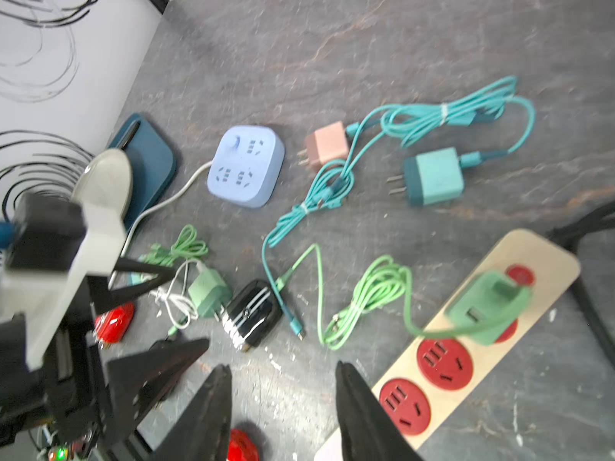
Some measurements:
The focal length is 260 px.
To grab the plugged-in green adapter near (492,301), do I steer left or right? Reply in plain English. Right, as far as I can tell.
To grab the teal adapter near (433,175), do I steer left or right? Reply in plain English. Right, as far as I can tell.
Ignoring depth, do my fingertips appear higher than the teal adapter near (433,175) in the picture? No.
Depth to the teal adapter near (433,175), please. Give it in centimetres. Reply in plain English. Roughly 23.4 cm.
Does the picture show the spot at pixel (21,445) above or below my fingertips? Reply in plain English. The spot at pixel (21,445) appears below the fingertips in the picture.
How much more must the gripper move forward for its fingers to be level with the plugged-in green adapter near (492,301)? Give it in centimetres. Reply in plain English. 5.8 cm in the pointing direction.
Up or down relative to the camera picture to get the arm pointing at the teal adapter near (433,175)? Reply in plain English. Up from the camera's view.
